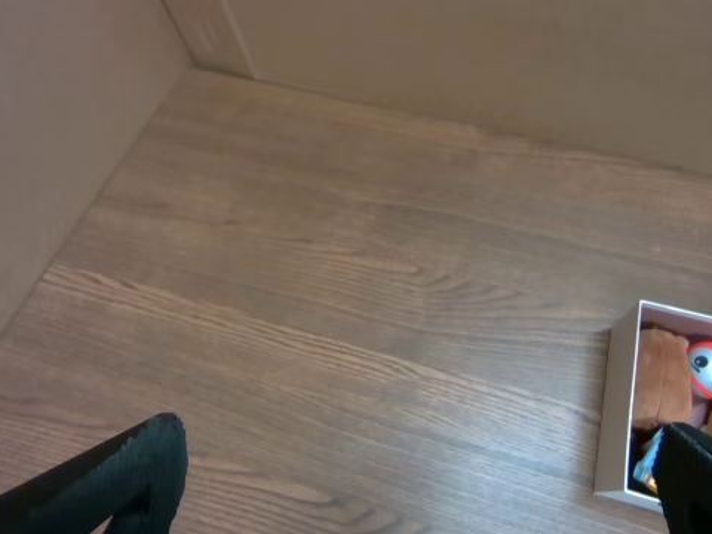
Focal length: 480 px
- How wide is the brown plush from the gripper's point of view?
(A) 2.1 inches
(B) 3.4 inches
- (A) 2.1 inches
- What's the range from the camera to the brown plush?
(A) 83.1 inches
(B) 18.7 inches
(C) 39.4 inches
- (B) 18.7 inches
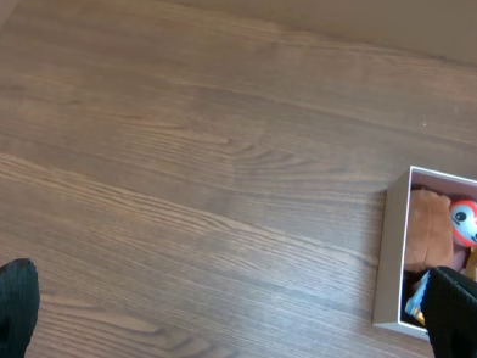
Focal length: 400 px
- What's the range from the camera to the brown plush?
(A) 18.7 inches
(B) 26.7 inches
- (A) 18.7 inches
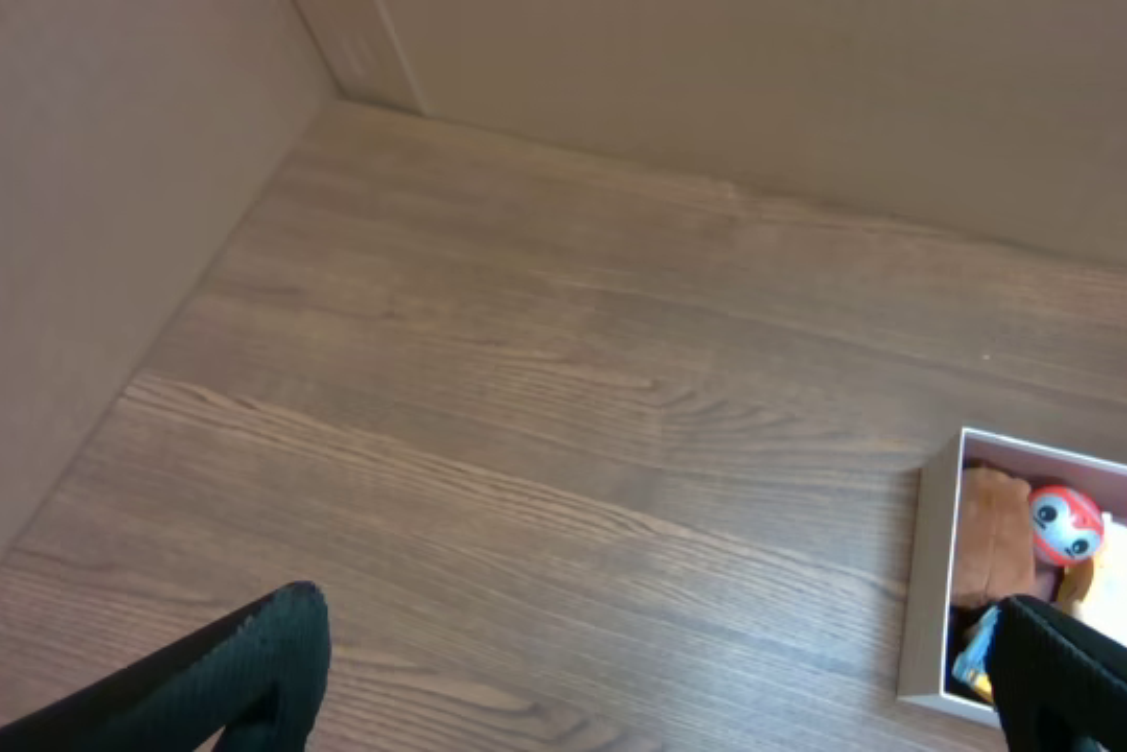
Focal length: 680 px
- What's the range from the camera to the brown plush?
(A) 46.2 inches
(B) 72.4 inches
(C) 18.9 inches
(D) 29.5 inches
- (C) 18.9 inches
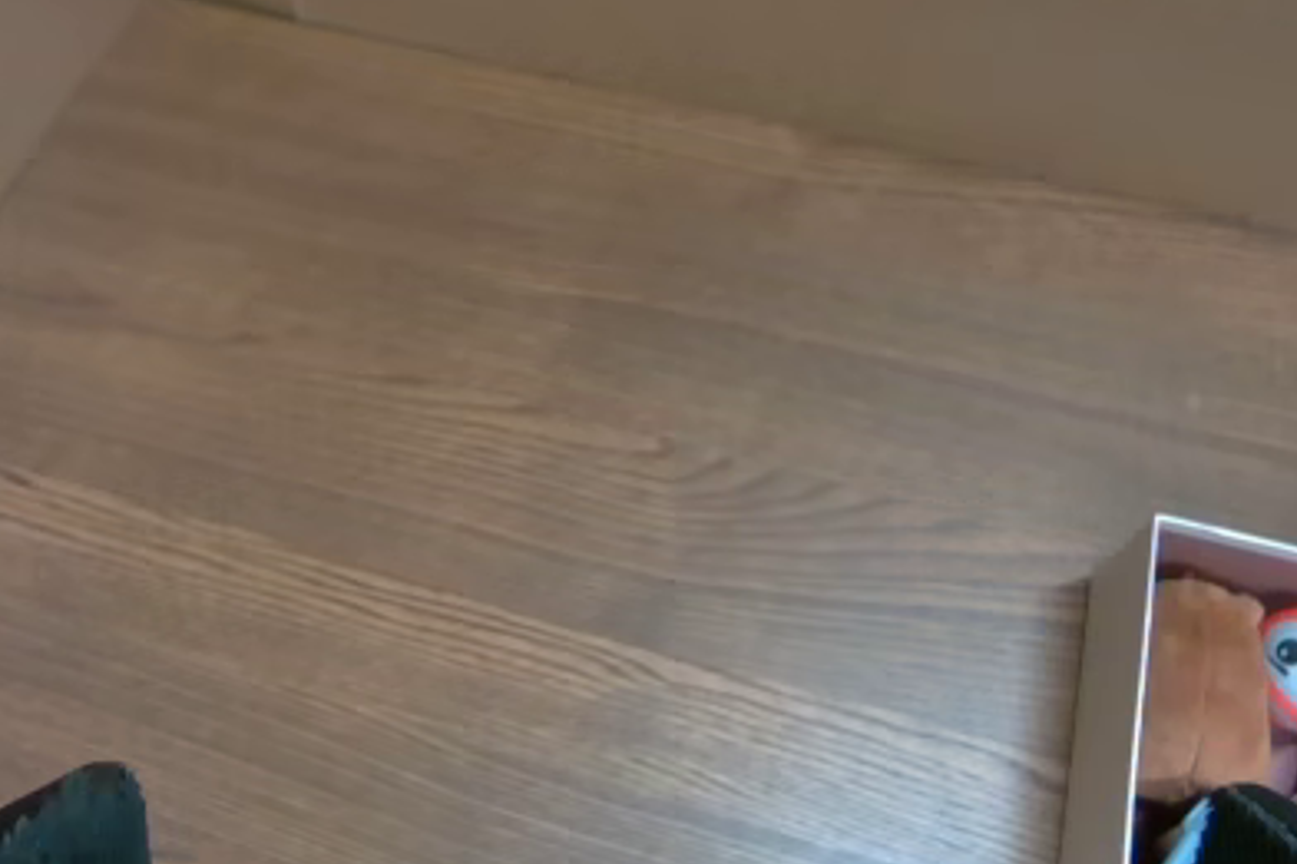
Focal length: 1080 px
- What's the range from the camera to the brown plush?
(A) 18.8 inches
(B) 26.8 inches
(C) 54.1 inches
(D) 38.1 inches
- (A) 18.8 inches
